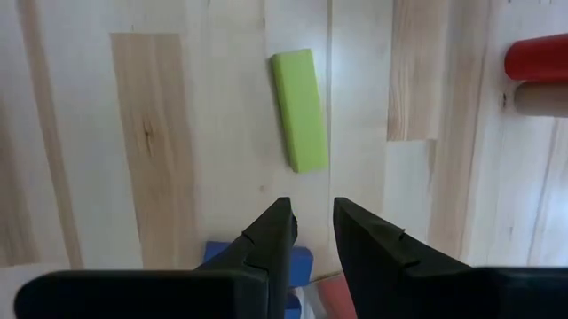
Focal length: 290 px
Q1. To put the green block near column 293, row 63 where the red cylinder block near column 537, row 56 is, should it go right or left in the photo?
A1. right

Q2. Would the gripper's fingertips pass the red cylinder block near column 537, row 56 on a forward move of 2 inches?
A2. no

Q3. gripper needs to back off from the red cylinder block near column 537, row 56 — up or down in the frame?
A3. down

